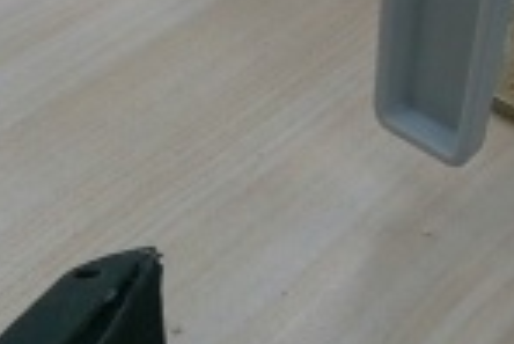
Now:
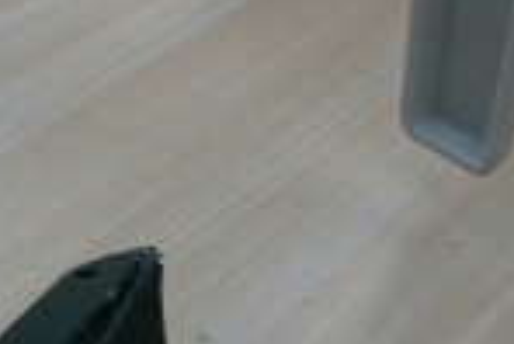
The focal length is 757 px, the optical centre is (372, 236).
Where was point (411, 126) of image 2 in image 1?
[385, 118]
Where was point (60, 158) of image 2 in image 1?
[36, 151]
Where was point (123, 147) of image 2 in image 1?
[99, 141]
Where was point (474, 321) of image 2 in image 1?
[449, 312]
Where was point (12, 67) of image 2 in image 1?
out of view
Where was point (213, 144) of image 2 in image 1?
[190, 137]
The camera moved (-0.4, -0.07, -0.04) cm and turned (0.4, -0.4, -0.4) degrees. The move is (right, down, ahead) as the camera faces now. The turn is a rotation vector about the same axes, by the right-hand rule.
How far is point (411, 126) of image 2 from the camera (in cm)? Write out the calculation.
Same point in image 1: (385, 118)
Lens distortion: small
With the camera's turn undone = (385, 118) rotated by (-0.4, 0.4, 0.4) degrees = (391, 124)
Disparity in x = 391 - 411 = -20 px
Pixels from centre = 391 - 372 = 19 px
Depth = (focal length * move right - pixels from centre * move ahead) / disparity = (757 * (-0.4) - 19 * (-0.04)) / (-20) = (-302.8 - (-0.76)) / (-20) = -302.04 / (-20) = 15.1 cm
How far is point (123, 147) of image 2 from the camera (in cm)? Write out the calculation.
Same point in image 1: (99, 141)
Lens distortion: small
With the camera's turn undone = (99, 141) rotated by (-0.4, 0.4, 0.4) degrees = (106, 145)
Disparity in x = 106 - 123 = -17 px
Pixels from centre = 106 - 372 = -266 px
Depth = (focal length * move right - pixels from centre * move ahead) / disparity = (757 * (-0.4) - (-266) * (-0.04)) / (-17) = (-302.8 - 10.64) / (-17) = -313.44 / (-17) = 18.4 cm
